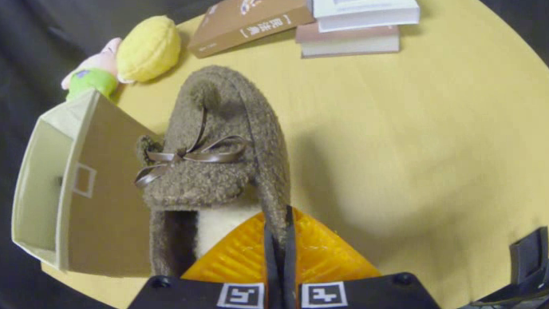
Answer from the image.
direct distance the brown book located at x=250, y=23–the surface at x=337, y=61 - 0.17 meters
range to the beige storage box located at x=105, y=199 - 0.28 meters
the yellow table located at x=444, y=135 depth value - 0.29 meters
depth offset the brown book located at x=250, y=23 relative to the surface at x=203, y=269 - 0.31 meters
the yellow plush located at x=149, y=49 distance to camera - 0.45 meters
